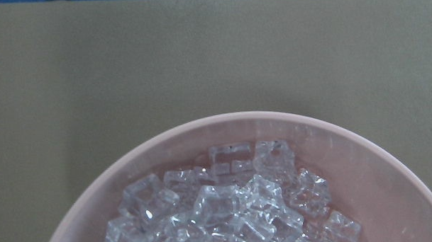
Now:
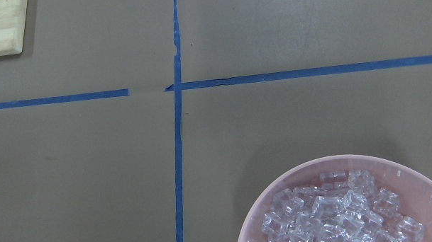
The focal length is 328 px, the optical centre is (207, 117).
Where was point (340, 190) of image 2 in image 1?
[240, 175]
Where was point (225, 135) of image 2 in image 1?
[62, 84]
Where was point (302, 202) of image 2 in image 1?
[176, 197]
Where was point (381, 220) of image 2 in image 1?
[300, 220]
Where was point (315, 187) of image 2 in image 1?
[202, 170]
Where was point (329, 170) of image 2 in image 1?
[225, 141]
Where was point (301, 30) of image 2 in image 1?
out of view
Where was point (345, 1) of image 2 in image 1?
out of view
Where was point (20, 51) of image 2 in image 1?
out of view
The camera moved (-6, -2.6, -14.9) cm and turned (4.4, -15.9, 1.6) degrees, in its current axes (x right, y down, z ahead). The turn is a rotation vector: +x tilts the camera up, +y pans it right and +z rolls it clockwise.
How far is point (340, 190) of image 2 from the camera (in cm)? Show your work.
In image 1: (240, 175)
Lens distortion: small
With the camera's turn undone = (240, 175) rotated by (-4.4, 15.9, -1.6) degrees = (341, 204)
Shift in y = 204 - 190 = 14 px
Pixels from centre = 204 - 117 = 87 px
Depth = (focal length * move down - pixels from centre * move ahead) / shift = (328 * (-2.6) - 87 * (-14.9)) / 14 = (-852.8 - (-1296.3)) / 14 = 443.5 / 14 = 31.7 cm
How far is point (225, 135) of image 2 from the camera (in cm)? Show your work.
In image 1: (62, 84)
Lens distortion: small
With the camera's turn undone = (62, 84) rotated by (-4.4, 15.9, -1.6) degrees = (161, 114)
Shift in x = 161 - 225 = -64 px
Pixels from centre = 161 - 207 = -46 px
Depth = (focal length * move right - pixels from centre * move ahead) / shift = (328 * (-6) - (-46) * (-14.9)) / (-64) = (-1968 - 685.4) / (-64) = -2653.4 / (-64) = 41.5 cm
